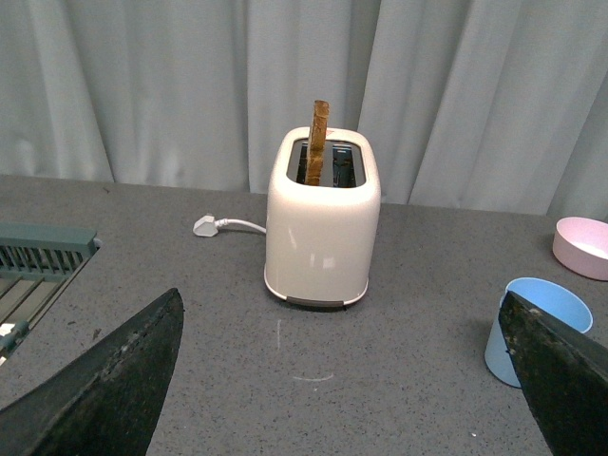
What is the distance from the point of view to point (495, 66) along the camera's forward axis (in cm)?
56.5

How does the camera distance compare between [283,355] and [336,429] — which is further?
[283,355]

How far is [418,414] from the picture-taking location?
1.220 feet

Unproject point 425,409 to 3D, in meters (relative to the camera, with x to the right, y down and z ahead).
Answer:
(0.122, 0.176, 0.377)

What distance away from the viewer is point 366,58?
60.3 cm

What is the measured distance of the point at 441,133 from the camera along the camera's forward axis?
62.3 centimetres

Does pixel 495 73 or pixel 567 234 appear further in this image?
pixel 567 234

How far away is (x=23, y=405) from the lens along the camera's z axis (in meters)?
0.062

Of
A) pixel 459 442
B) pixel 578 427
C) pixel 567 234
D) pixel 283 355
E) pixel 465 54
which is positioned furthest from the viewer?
pixel 567 234

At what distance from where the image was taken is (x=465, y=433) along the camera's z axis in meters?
0.358

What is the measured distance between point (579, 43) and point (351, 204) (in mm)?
460

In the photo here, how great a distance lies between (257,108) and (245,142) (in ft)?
0.233

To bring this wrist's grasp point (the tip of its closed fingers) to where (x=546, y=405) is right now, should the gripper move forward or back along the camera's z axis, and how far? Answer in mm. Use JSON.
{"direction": "back", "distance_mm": 19}

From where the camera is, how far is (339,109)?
25.10 inches

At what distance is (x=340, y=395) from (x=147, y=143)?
570 mm

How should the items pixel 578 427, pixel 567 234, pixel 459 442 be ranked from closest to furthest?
pixel 578 427 → pixel 459 442 → pixel 567 234

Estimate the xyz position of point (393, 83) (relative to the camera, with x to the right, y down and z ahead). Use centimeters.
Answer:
(14.2, -23.8, 59.7)

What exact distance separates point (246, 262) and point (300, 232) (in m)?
0.167

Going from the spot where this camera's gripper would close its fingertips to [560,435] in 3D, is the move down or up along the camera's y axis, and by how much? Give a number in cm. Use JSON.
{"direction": "down", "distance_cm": 2.4}

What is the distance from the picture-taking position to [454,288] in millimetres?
532

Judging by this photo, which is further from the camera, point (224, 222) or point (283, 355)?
point (224, 222)

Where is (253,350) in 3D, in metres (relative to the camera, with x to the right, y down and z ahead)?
(-0.057, 0.131, 0.426)

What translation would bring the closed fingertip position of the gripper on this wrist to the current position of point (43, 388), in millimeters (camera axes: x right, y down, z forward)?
(-55, 8, -37)

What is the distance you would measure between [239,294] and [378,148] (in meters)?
0.354

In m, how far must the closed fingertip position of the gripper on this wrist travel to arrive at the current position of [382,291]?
0.434

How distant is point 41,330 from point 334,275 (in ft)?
1.142

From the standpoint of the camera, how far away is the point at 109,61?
0.628 metres
